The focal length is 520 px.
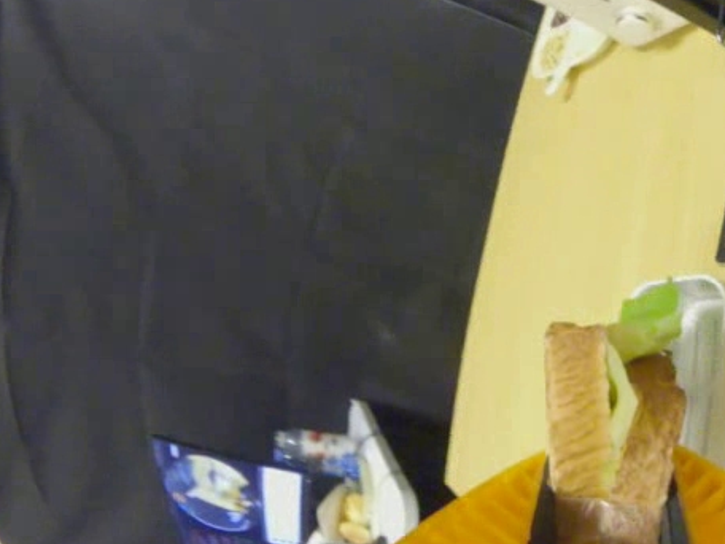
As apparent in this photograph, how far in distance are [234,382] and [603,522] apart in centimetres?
86.7

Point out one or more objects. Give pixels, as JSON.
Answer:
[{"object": "lettuce", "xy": [649, 318]}, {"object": "sandwich", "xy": [609, 450]}]

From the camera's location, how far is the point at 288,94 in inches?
33.65

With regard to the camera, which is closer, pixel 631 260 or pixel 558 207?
pixel 631 260

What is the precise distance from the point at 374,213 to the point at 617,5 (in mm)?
613

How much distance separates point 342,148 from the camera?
87.1 centimetres

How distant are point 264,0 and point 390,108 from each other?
0.350m

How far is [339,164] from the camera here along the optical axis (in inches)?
34.42

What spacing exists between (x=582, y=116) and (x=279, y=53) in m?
0.604

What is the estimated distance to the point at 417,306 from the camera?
0.906 meters

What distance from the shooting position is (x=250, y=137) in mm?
860

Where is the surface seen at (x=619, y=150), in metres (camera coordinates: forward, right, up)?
(0.372, 0.201, 0.116)

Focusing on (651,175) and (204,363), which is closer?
(651,175)

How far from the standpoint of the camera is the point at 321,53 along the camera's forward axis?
847mm

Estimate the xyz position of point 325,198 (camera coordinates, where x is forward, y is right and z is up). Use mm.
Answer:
(878, -68, 138)

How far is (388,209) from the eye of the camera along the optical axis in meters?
0.887

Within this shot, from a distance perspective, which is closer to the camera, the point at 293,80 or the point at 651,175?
the point at 651,175

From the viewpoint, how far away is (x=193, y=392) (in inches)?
35.37
